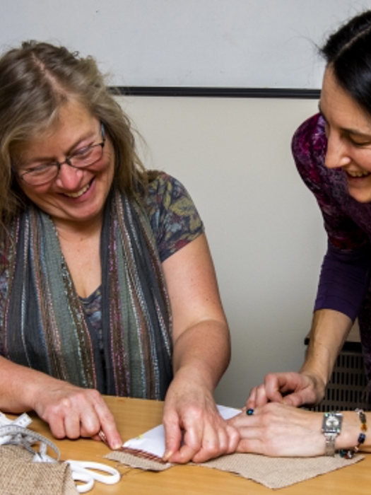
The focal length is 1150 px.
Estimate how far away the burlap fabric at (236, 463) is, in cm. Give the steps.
Opposite edges: (105, 457), (357, 462)
Actual size ≈ 32.0 cm
Size in the image = √((357 − 105)² + (462 − 457)²) = 252 px
Distance from the camera = focal length × actual size / size in the image = 1150 × 32.0 / 252 = 146.0 cm
